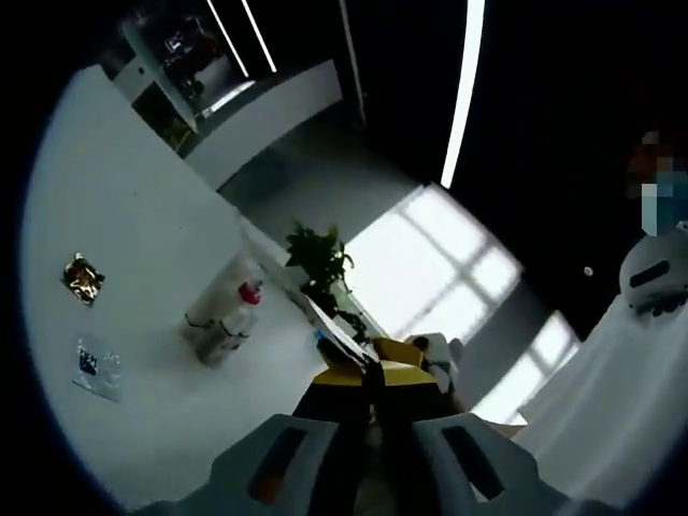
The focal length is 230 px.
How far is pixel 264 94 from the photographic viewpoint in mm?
1823

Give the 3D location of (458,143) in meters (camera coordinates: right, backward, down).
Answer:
(0.881, -1.829, -1.161)

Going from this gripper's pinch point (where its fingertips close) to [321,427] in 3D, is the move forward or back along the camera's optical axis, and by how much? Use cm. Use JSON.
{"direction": "back", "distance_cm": 6.8}

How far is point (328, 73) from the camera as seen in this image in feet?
6.729

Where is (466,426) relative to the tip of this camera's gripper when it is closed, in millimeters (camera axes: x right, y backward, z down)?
(32, 74, -3)

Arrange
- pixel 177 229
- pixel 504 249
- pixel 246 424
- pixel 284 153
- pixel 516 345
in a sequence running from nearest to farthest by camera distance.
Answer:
pixel 246 424
pixel 177 229
pixel 516 345
pixel 504 249
pixel 284 153

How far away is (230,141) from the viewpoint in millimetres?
2027

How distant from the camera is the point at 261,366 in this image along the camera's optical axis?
0.403m

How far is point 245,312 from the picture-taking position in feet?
0.911

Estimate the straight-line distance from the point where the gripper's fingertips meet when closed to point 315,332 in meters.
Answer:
0.865

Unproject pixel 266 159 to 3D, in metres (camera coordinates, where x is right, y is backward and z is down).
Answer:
(-1.532, -2.971, -1.608)

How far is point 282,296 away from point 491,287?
2.325 m

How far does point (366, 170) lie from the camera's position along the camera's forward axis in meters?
2.876

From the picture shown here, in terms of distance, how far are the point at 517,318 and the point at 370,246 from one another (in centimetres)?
196.0

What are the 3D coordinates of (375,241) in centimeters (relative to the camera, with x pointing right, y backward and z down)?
(10.8, -259.9, -27.0)

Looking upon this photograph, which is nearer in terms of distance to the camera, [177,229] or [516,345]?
[177,229]

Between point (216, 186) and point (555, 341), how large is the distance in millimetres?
4794

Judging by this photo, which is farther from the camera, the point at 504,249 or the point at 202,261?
the point at 504,249

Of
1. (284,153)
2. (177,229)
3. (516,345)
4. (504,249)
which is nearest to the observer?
(177,229)

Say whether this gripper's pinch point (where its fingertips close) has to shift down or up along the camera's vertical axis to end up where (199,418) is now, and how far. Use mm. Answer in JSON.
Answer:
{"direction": "down", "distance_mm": 139}

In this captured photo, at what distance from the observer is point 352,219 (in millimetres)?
2667

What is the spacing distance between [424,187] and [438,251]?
0.886 metres

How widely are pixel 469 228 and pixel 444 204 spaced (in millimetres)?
436

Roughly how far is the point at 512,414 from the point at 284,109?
4.513 meters

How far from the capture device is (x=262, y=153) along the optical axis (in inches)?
118.16

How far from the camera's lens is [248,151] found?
2312 mm
